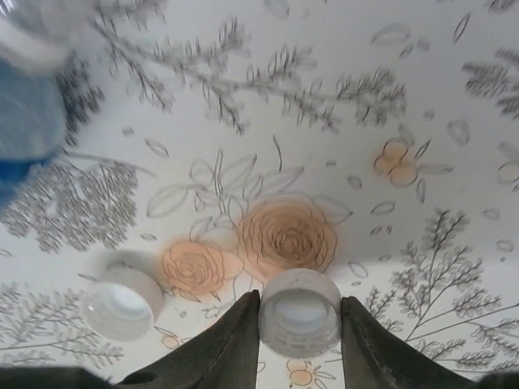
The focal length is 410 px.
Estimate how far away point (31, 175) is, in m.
0.120
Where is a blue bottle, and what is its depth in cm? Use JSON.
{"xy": [20, 41], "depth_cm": 9.6}
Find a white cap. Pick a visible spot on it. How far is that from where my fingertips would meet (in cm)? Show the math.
Where the fingertips would meet: pixel (300, 303), depth ~ 14.9 cm
White cap: pixel (299, 314), depth ~ 14.2 cm
Ahead = object depth - fingertip depth = 14.2 - 14.9 = -0.7 cm
Right of the fingertips ~ 0.0 cm
Down from the fingertips ~ 0.3 cm
Distance = sqrt(ahead**2 + right**2 + down**2) = sqrt((-0.7)**2 + 0.0**2 + 0.3**2) = 0.8 cm
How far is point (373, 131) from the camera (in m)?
0.141
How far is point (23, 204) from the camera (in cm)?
16.3
